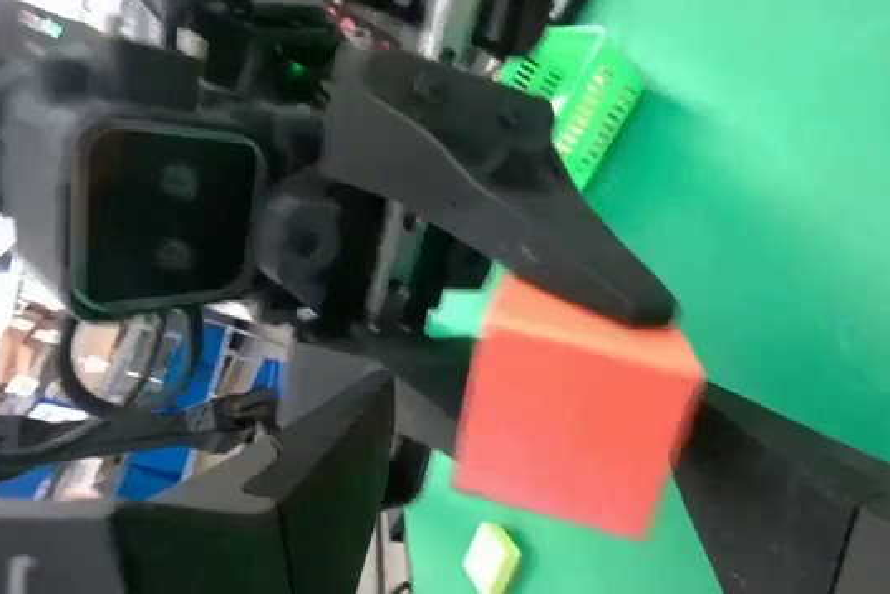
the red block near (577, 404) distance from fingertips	2.7 cm
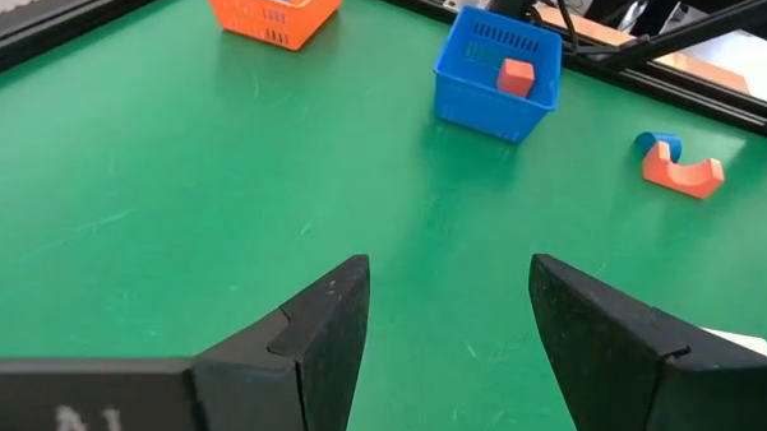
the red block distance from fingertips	36.7 cm
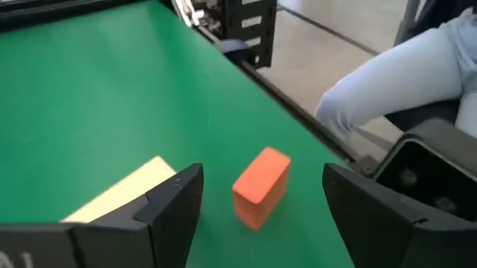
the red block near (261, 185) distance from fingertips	0.4 cm
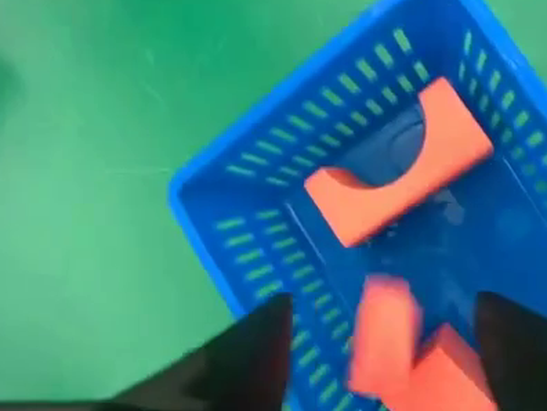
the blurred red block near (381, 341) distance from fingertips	4.2 cm
